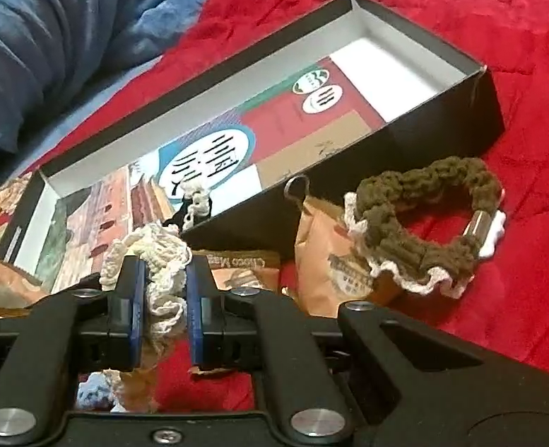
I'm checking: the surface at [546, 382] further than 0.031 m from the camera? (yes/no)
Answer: yes
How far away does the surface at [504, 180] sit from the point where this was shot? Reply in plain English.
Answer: The surface at [504, 180] lies at roughly 0.230 m from the camera.
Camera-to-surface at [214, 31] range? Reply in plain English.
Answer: The camera sees the surface at [214, 31] at a depth of 0.651 m.
